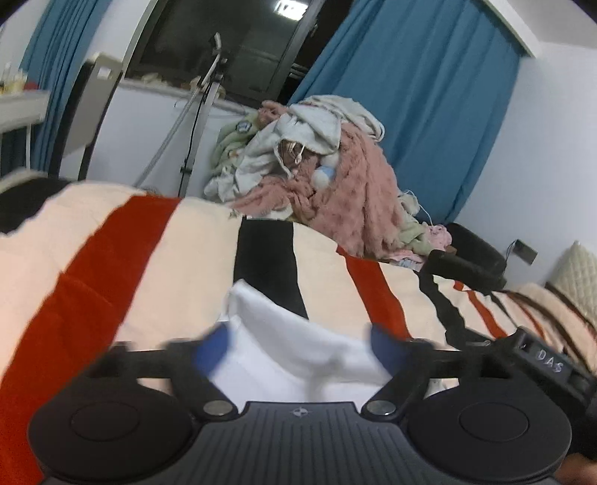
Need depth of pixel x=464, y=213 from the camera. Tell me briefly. Roughly 1.777 m from the viewpoint.
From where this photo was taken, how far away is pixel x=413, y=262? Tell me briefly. Pixel x=413, y=262 sits about 1.181 m away.
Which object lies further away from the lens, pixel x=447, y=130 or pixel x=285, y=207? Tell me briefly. The farther one is pixel x=447, y=130.
